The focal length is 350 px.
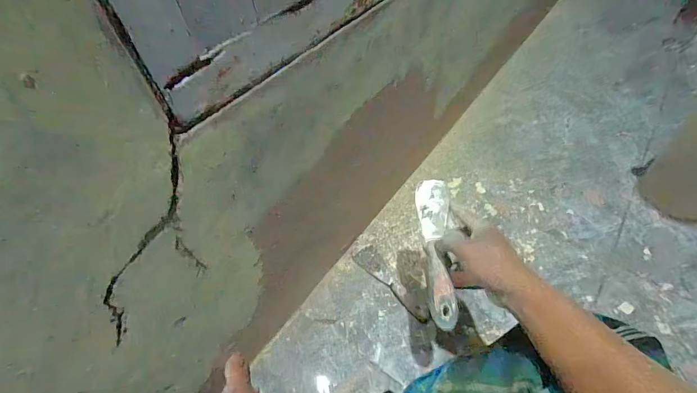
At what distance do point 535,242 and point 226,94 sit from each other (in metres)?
0.62

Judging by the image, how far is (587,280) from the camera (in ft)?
2.03

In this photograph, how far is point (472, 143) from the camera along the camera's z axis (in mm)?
842

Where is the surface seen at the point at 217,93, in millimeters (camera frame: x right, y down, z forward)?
(-106, -84, 285)

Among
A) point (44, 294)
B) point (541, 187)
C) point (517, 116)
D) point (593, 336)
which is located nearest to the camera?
point (44, 294)

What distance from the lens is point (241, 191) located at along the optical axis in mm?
363

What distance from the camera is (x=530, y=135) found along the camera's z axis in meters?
0.86

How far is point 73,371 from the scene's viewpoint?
0.29m

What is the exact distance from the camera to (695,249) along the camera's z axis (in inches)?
25.76

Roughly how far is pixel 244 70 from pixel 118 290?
20.9 centimetres

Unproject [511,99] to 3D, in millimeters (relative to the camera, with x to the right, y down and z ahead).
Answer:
(437, -259, 941)

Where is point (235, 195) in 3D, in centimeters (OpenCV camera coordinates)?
(-11.5, -0.1, 35.7)

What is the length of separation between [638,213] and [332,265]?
0.62m

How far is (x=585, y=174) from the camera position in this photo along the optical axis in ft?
2.56

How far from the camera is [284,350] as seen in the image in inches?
22.33

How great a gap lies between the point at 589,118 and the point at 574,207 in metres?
0.30

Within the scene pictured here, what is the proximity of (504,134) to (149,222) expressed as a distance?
2.656 ft

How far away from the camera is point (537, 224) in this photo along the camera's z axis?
70.2 cm

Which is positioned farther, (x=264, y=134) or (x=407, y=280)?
(x=407, y=280)

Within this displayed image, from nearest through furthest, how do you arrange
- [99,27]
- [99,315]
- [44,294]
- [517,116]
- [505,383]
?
[99,27] < [44,294] < [99,315] < [505,383] < [517,116]

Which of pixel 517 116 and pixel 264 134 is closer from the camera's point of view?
pixel 264 134

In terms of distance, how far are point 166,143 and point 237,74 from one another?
0.264 ft

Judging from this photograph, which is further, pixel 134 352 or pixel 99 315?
pixel 134 352
